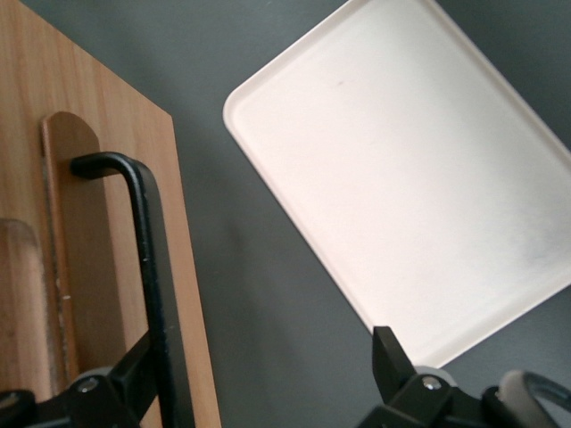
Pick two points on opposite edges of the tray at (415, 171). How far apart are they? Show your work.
Real size ≈ 38.2 cm
Edge pixels: (316, 27), (520, 314)
Apparent size = √((520 - 316)² + (314 - 27)²) = 352 px
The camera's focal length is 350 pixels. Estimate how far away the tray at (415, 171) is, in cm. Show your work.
Depth = focal length × real size / apparent size = 350 × 38.2 / 352 = 38.0 cm
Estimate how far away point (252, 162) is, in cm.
40.5
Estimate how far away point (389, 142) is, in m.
0.378
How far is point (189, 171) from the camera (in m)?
0.420
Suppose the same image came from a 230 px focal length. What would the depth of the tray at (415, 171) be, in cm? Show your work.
Depth = focal length × real size / apparent size = 230 × 38.2 / 352 = 25.0 cm
